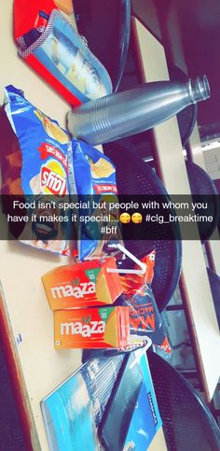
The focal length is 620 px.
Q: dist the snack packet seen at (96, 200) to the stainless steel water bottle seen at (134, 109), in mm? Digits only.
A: 162
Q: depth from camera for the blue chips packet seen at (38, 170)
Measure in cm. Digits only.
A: 87.6
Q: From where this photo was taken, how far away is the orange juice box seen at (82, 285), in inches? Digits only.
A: 35.6
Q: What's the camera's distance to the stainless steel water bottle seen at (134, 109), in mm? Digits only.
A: 1022
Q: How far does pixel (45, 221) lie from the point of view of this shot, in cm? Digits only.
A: 88.4
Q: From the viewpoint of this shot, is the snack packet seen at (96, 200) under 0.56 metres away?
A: No.
